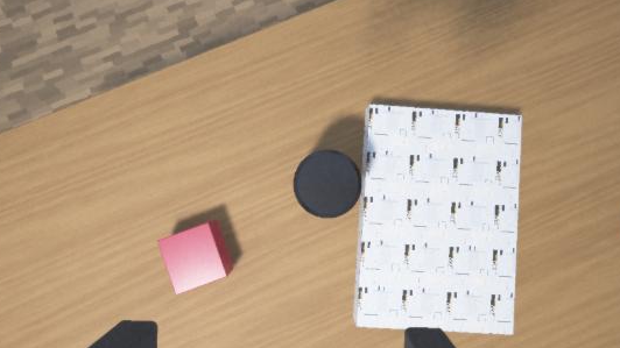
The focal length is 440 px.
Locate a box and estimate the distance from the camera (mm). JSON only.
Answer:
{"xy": [196, 256], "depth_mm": 475}

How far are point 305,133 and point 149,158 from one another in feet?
0.625

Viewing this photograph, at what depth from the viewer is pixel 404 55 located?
1.781 feet

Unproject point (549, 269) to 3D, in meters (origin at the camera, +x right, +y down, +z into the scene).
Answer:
(0.297, 0.119, 0.538)

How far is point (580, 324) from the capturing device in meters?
0.537

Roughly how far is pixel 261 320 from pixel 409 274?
0.184 m

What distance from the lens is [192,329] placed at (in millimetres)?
523

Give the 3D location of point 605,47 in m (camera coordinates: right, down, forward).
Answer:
(0.379, -0.163, 0.551)

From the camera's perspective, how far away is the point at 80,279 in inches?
20.51

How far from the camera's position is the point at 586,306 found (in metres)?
0.538

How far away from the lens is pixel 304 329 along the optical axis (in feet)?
1.727

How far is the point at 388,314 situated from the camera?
496 millimetres

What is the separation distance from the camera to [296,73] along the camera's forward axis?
0.538 meters

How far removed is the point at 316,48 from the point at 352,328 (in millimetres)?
346

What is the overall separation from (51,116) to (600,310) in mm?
711

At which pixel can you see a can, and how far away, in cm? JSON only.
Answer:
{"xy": [328, 184], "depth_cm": 41.2}
